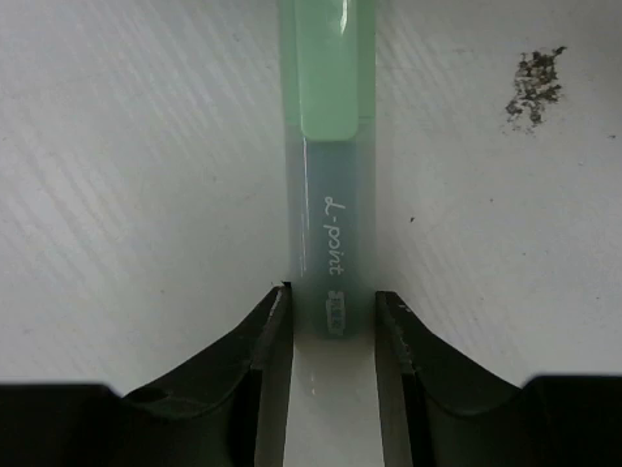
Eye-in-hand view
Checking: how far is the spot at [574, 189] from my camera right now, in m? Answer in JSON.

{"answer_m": 0.140}

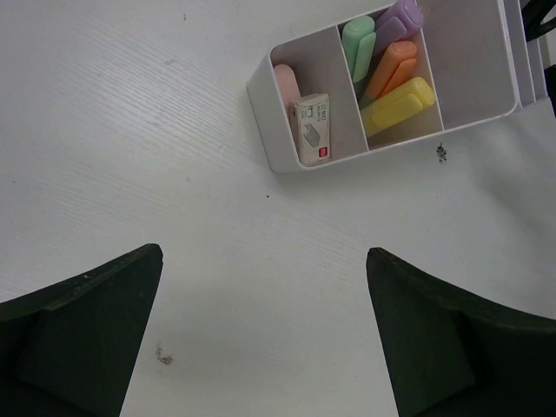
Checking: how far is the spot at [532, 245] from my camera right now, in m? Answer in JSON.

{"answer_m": 0.434}

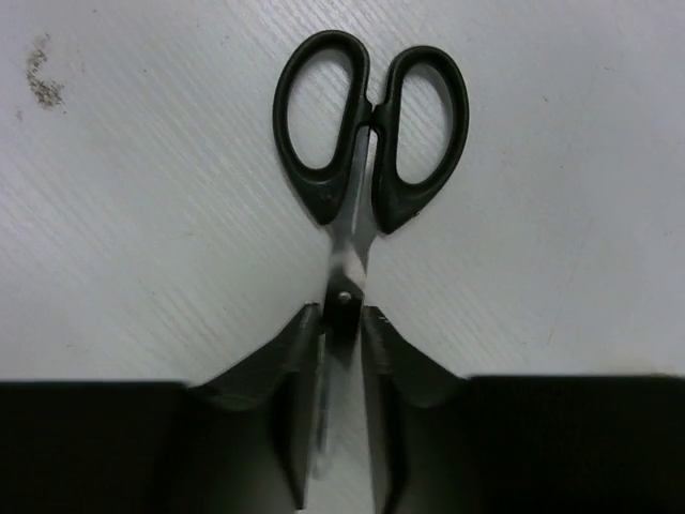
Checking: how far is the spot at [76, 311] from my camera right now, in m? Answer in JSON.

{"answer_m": 0.147}

